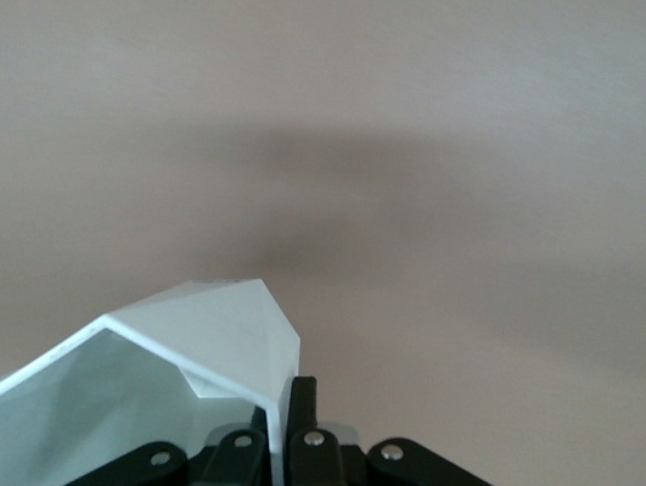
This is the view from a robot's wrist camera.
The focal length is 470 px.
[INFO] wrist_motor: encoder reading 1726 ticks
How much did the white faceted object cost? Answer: I can't tell its price from this photo.
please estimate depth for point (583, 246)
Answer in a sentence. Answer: Relative to the camera, point (583, 246) sits at a depth of 0.323 metres.
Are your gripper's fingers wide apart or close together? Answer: Close together
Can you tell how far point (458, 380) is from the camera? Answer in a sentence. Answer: Point (458, 380) lies at roughly 0.372 metres from the camera.
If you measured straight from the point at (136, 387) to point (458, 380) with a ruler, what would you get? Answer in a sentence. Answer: Going straight from the point at (136, 387) to point (458, 380) covers 0.266 metres.
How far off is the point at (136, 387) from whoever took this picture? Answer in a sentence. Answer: Measured from the camera, the point at (136, 387) is 0.179 metres away.
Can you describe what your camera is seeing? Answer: I see a white, thin-walled object with flat, angular faces at my black gripper fingers, in front of a plain beige surface with soft shadows.
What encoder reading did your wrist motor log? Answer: 1726 ticks
